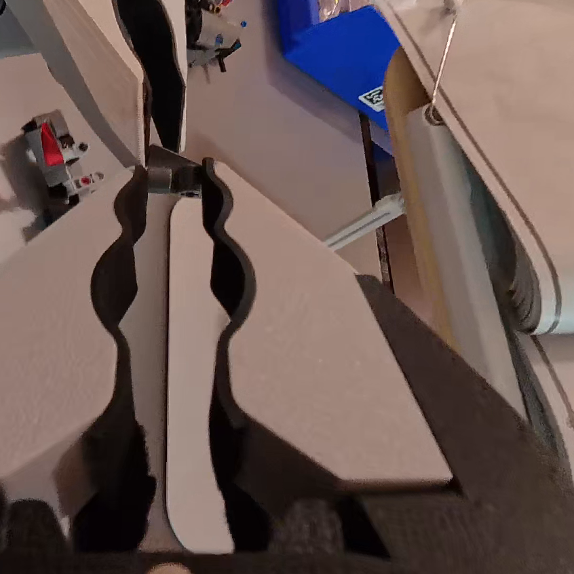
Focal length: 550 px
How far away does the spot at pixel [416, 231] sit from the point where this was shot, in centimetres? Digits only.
29.3
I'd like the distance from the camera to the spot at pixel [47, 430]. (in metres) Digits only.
0.066
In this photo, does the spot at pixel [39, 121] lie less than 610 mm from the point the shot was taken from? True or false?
True
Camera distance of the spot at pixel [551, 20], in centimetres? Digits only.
31.5
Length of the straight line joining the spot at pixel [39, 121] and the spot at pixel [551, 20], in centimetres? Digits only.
28.2
